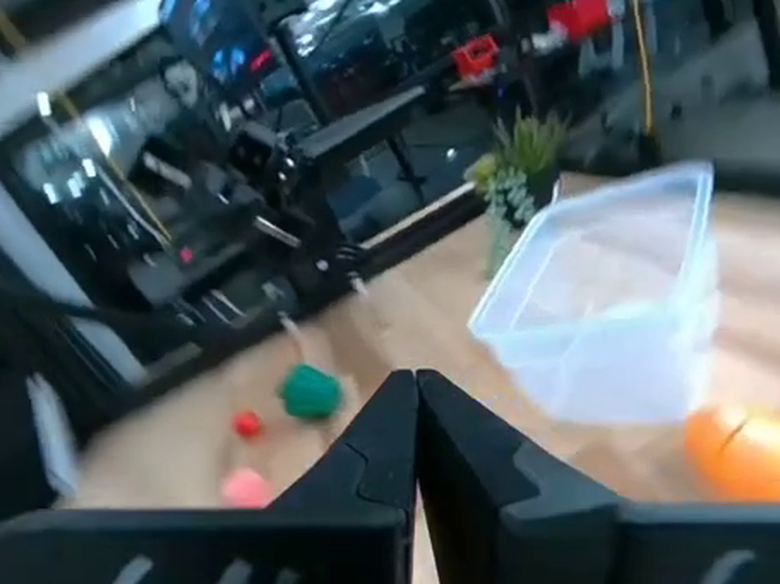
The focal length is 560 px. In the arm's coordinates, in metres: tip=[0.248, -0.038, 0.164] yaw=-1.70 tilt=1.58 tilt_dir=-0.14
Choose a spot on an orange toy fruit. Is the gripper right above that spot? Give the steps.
Orange toy fruit: at (762, 459)
Where the gripper would land: below the image
Offset right in the image ≈ 0.092 m
Offset up in the image ≈ 0.097 m
Image right, in the arm's axes = (cos(yaw), sin(yaw)) = (cos(-1.70), sin(-1.70)) = (-0.129, -0.992)
Image up, in the arm's axes = (-sin(yaw), cos(yaw)) = (0.992, -0.129)
Move = offset right * image right + offset up * image up = 0.092 * (-0.129, -0.992) + 0.097 * (0.992, -0.129) = (0.084, -0.104) m
Goal = tip + move = (0.248, -0.038) + (0.084, -0.104) = (0.332, -0.142) m
Length of the move = sqrt(0.084^2 + (-0.104)^2) = 0.134 m
Lined up (within 0.02 m)? 0.134 >= 0.02, so no
